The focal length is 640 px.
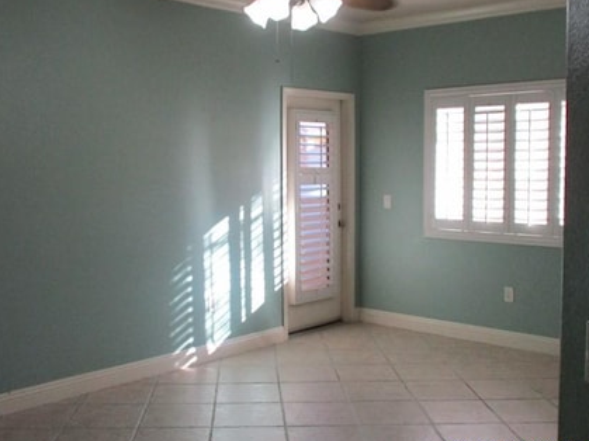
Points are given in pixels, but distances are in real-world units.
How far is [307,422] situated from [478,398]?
115 centimetres

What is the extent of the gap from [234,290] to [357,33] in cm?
260

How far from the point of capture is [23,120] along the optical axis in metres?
3.66

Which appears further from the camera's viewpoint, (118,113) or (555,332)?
(555,332)

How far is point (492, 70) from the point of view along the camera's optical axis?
5.16 meters

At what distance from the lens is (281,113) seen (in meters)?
5.18

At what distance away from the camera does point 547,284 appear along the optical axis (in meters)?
5.05

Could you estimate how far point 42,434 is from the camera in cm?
343

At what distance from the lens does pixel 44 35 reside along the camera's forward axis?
373 cm

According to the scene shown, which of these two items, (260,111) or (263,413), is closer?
(263,413)

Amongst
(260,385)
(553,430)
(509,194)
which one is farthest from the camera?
(509,194)

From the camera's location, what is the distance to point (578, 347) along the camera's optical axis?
1.31m

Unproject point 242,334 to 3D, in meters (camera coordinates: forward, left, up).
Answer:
(5.02, 0.41, -0.90)

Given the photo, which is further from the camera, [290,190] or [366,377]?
[290,190]

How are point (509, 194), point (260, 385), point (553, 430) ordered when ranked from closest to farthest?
point (553, 430) → point (260, 385) → point (509, 194)

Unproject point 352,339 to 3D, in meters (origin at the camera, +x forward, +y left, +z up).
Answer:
(5.44, -0.48, -1.00)

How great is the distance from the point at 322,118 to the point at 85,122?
236 cm

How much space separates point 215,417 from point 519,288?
2745mm

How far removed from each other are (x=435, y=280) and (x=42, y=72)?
358 centimetres

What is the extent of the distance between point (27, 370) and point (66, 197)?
3.50ft

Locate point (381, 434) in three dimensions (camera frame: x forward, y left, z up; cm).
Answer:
(352, -47, -116)

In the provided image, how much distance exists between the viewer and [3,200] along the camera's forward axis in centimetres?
360

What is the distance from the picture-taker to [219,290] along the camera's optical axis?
189 inches
